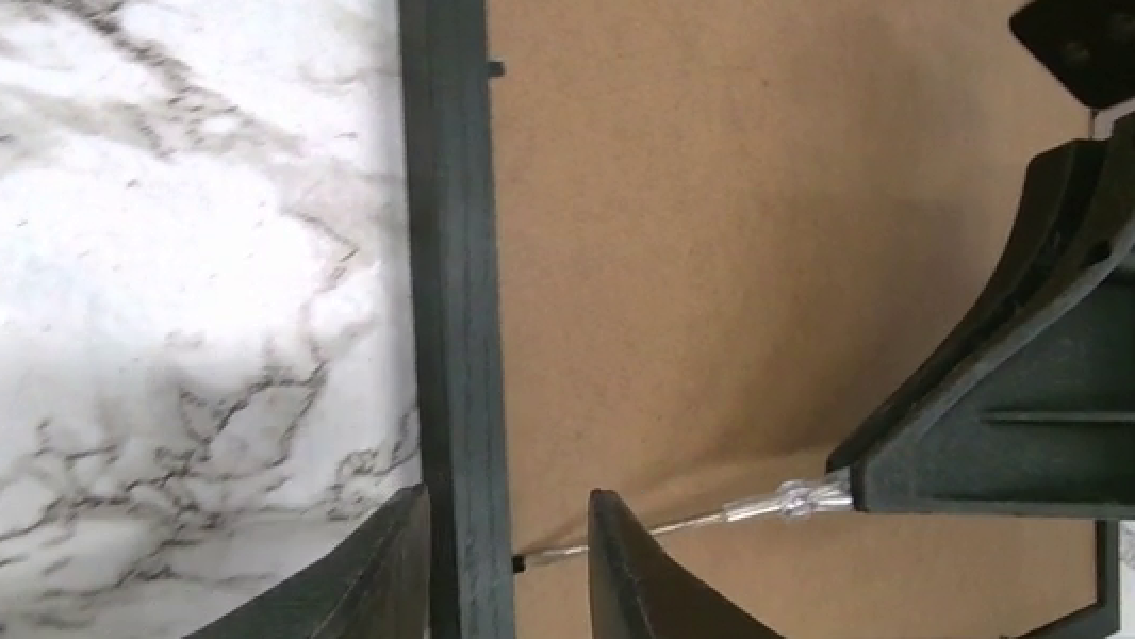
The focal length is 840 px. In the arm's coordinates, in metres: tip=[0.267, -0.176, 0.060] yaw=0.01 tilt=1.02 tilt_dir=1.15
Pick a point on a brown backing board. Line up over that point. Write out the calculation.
Brown backing board: at (774, 113)
Spot straight below the gripper: (393, 487)
Offset right in the image ≈ 0.114 m
Offset up in the image ≈ 0.105 m
Image right, in the arm's axes = (cos(yaw), sin(yaw)) = (cos(0.01), sin(0.01)) = (1.000, 0.010)
Image up, in the arm's axes = (-sin(yaw), cos(yaw)) = (-0.010, 1.000)
Move = offset right × image right + offset up × image up = 0.114 × (1.000, 0.010) + 0.105 × (-0.010, 1.000) = (0.113, 0.106) m
Target = tip + move = (0.267, -0.176) + (0.113, 0.106) = (0.380, -0.070) m
Length of the move = √(0.113² + 0.106²) = 0.155 m
Lined up before the move (within 0.02 m)? 0.155 ≥ 0.02, so no
